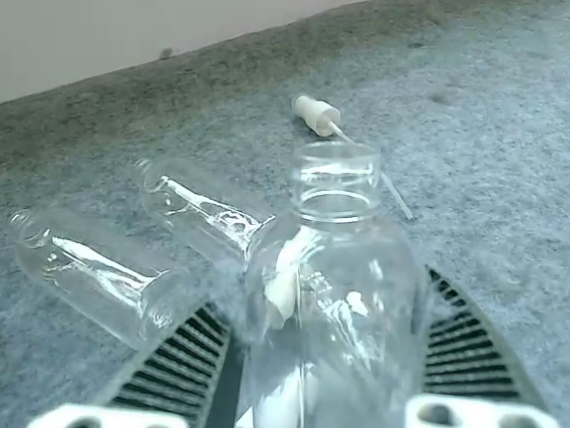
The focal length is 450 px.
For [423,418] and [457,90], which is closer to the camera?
[423,418]

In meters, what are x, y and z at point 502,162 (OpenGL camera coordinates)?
(0.175, 0.042, -0.368)

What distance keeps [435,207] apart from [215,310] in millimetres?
240

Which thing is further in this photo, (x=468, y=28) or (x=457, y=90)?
(x=468, y=28)

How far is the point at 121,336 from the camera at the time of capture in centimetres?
23.4

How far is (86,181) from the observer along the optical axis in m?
0.340

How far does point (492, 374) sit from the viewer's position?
8.9 cm

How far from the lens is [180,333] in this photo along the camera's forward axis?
108mm

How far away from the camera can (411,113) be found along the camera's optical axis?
1.415 ft

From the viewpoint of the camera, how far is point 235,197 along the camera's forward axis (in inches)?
12.73

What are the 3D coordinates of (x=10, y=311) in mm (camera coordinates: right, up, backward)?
(-148, -53, -245)

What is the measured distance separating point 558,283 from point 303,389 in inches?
8.64

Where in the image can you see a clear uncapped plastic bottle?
(328,277)

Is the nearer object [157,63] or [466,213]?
[466,213]

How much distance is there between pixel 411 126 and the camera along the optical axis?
41.1 centimetres

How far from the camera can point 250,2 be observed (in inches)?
21.56

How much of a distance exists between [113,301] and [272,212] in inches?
4.36

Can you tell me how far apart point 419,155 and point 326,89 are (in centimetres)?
14.0
